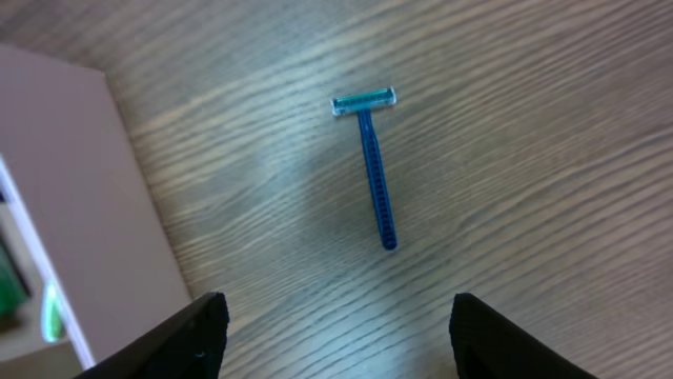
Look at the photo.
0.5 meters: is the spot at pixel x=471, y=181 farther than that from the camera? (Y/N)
N
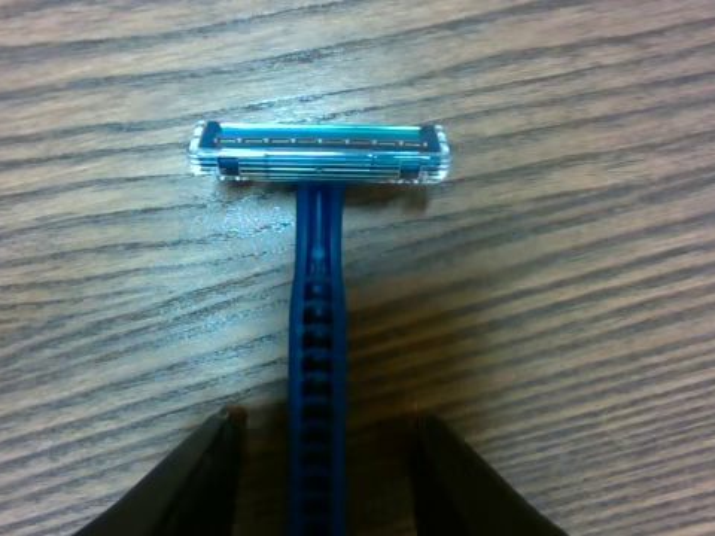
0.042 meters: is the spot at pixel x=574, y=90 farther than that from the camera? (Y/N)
Y
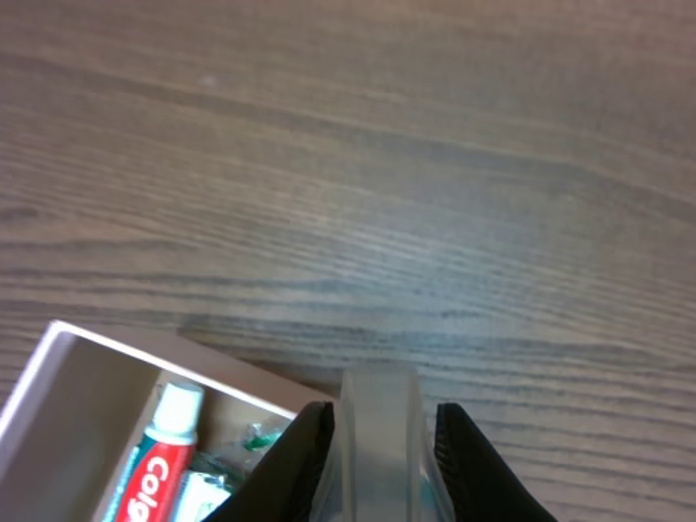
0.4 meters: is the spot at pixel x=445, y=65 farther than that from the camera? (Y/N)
N
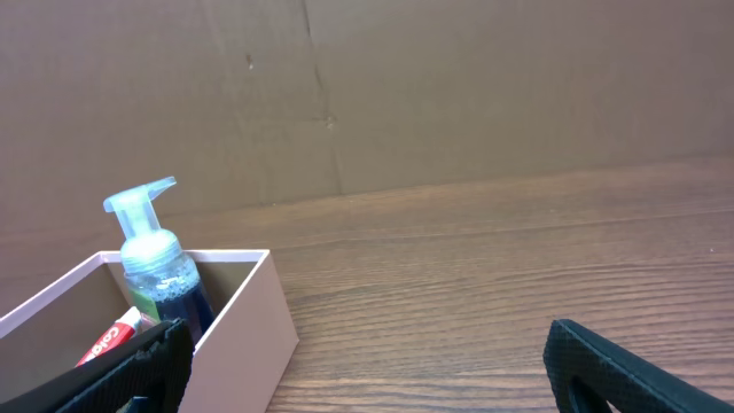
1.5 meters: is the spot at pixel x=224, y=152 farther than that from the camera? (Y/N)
N
